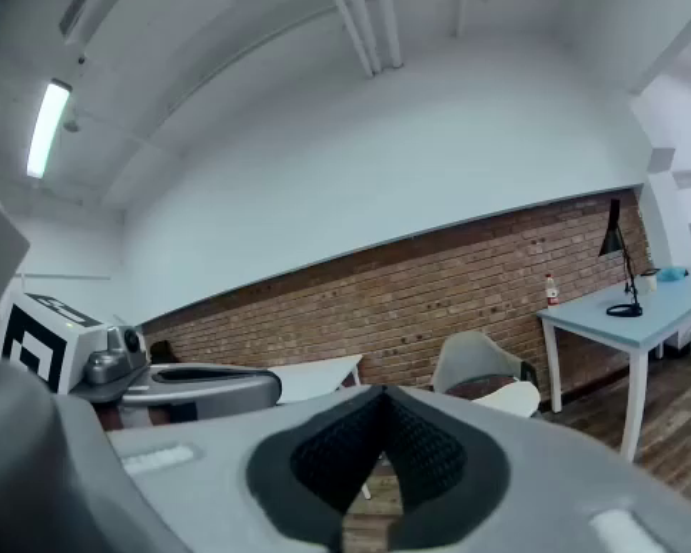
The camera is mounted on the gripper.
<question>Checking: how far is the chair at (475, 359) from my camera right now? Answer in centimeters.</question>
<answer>102.2</answer>
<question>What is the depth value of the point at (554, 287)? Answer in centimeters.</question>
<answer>92.9</answer>
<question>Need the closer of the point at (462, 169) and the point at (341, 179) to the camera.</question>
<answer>point at (462, 169)</answer>
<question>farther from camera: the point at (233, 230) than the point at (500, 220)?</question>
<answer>Yes.</answer>
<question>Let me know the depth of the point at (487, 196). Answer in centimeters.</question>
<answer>107.0</answer>
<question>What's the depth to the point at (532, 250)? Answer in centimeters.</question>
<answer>107.2</answer>
